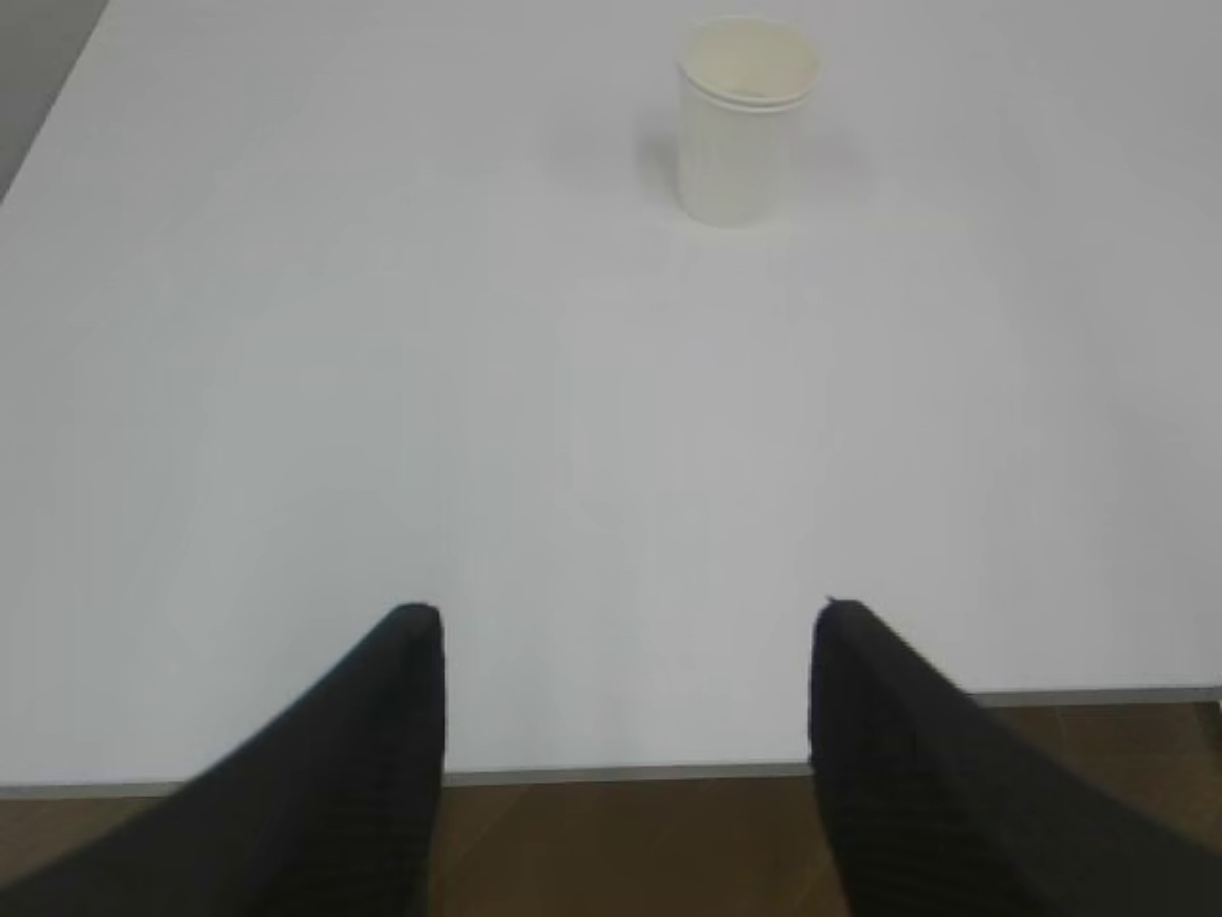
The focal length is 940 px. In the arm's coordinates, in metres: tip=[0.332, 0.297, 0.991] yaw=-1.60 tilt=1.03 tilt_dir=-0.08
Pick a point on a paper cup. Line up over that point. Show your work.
Paper cup: at (745, 119)
Spot straight below the gripper: below the image
Offset right in the image ~ 0.073 m
Offset up in the image ~ 0.348 m
Image right, in the arm's axes = (cos(yaw), sin(yaw)) = (cos(-1.60), sin(-1.60)) = (-0.029, -1.000)
Image up, in the arm's axes = (-sin(yaw), cos(yaw)) = (1.000, -0.029)
Move = offset right * image right + offset up * image up = 0.073 * (-0.029, -1.000) + 0.348 * (1.000, -0.029) = (0.346, -0.083) m
Target = tip + move = (0.332, 0.297) + (0.346, -0.083) = (0.678, 0.214) m
Distance to move = sqrt(0.346**2 + (-0.083)**2) = 0.356 m
Lined up already (within 0.02 m)? 0.356 >= 0.02, so no
